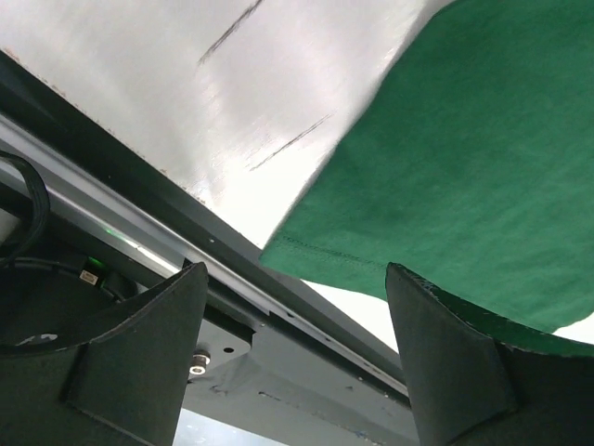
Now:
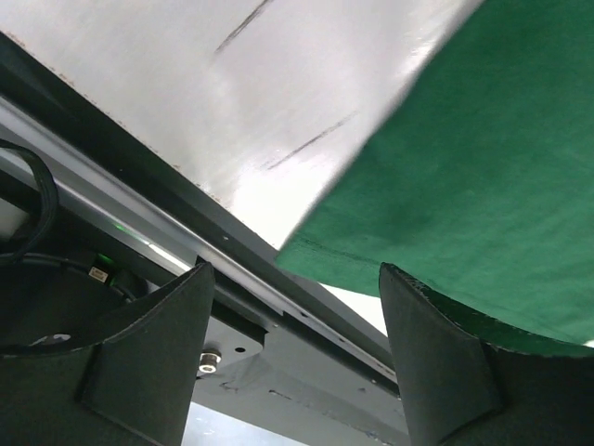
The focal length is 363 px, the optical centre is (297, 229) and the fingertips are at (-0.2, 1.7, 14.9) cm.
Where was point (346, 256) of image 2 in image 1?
[326, 252]
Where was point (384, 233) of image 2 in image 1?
[361, 229]
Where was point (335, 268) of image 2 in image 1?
[316, 264]
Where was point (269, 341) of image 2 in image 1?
[257, 341]
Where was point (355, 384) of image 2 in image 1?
[343, 382]
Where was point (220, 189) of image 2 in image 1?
[205, 191]
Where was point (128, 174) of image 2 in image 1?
[116, 180]
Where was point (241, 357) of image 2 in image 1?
[230, 357]
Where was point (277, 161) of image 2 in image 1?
[258, 163]
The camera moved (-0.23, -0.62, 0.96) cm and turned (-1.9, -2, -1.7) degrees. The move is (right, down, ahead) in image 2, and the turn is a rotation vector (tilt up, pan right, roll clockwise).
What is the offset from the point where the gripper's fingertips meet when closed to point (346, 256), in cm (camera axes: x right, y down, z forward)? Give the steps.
Same point in image 1: (326, 252)
Lens distortion: small
With the camera's turn undone = (326, 252) rotated by (1.9, 2, 1.7) degrees = (338, 241)
Disparity in y = 241 - 256 = -15 px
Pixels from centre = 241 - 229 = 12 px
Depth = (focal length · move down - pixels from centre · move ahead) / disparity = (363 · (-0.62) - 12 · 0.96) / (-15) = (-225.06 - 11.52) / (-15) = -236.58 / (-15) = 15.8 cm
Right of the camera = (x - centre x) · depth / focal length = (346 - 297) · 15.8 / 363 = 2.1 cm
Down from the camera = (y - centre y) · depth / focal length = (256 - 229) · 15.8 / 363 = 1.2 cm
Offset = (right, down, depth) - fingertips = (2.1, 1.2, 15.8) - (-0.2, 1.7, 14.9) = (2.3, -0.5, 0.9) cm
Between the fingers? maybe
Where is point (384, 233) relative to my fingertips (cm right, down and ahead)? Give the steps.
Same point in image 1: (361, 229)
Lens distortion: small
With the camera's turn undone = (361, 229) rotated by (1.9, 2, 1.7) degrees = (374, 219)
Disparity in y = 219 - 233 = -14 px
Pixels from centre = 219 - 229 = -10 px
Depth = (focal length · move down - pixels from centre · move ahead) / disparity = (363 · (-0.62) - (-10) · 0.96) / (-14) = (-225.06 - (-9.6)) / (-14) = -215.46 / (-14) = 15.4 cm
Right of the camera = (x - centre x) · depth / focal length = (384 - 297) · 15.4 / 363 = 3.7 cm
Down from the camera = (y - centre y) · depth / focal length = (233 - 229) · 15.4 / 363 = 0.2 cm
Offset = (right, down, depth) - fingertips = (3.7, 0.2, 15.4) - (-0.2, 1.7, 14.9) = (3.9, -1.5, 0.5) cm
Between the fingers? maybe
